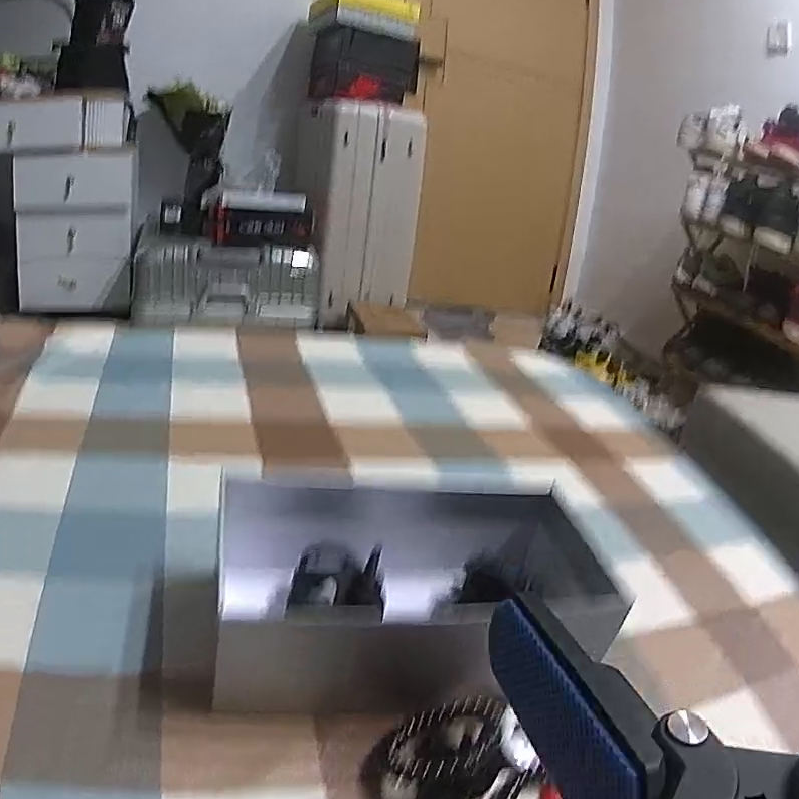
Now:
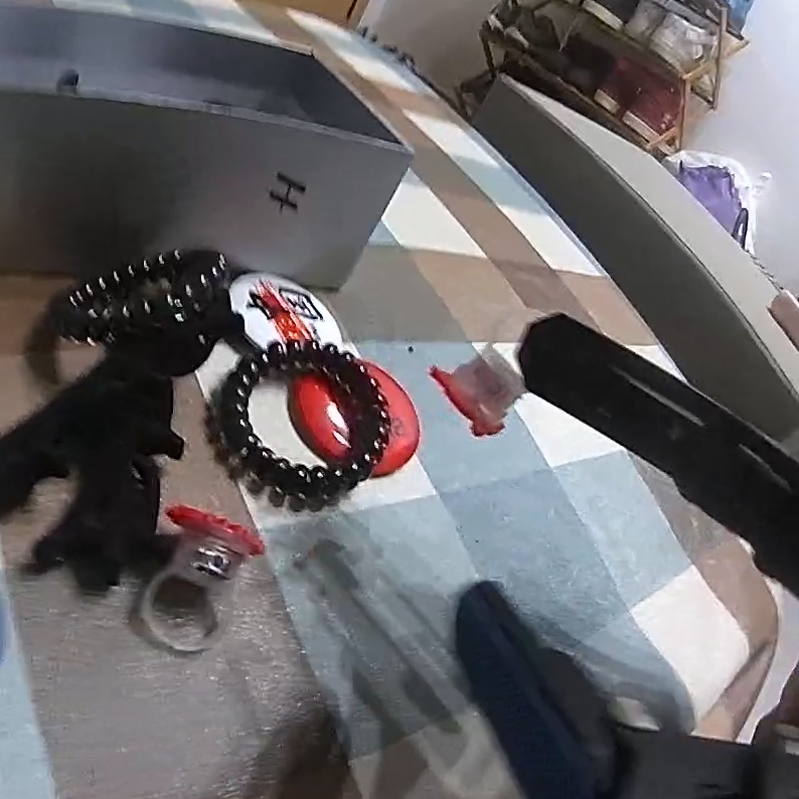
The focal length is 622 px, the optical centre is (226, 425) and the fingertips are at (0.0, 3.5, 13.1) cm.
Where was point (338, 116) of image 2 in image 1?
[577, 555]
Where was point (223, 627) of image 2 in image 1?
out of view
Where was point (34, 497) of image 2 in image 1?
out of view
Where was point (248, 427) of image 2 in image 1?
out of view
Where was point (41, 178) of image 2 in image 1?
[365, 666]
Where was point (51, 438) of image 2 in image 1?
out of view
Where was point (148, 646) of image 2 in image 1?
out of view
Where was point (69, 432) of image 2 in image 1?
out of view
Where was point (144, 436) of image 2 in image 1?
out of view
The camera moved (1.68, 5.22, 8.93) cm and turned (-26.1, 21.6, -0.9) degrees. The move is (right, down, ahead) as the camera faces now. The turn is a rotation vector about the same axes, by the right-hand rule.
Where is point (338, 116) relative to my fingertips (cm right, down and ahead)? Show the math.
Same point in image 1: (577, 555)
Lens distortion: too large to triangulate
Depth by eye ~ 22.2 cm
Right of the camera ~ 4.4 cm
Down from the camera ~ -12.3 cm
From the fingertips = (right, down, depth) - fingertips = (4.4, -12.3, 22.2) - (0.0, 3.5, 13.1) = (4.4, -15.8, 9.1) cm
Is that point where the fingertips would close? no
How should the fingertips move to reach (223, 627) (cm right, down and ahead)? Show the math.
Same point in image 1: out of view, so can't triangulate
Depth by eye ~ 13.7 cm
Right of the camera ~ -0.1 cm
Down from the camera ~ 4.6 cm
From the fingertips = (right, down, depth) - fingertips = (-0.1, 4.6, 13.7) - (0.0, 3.5, 13.1) = (-0.1, 1.1, 0.6) cm
Is that point where the fingertips would close? maybe
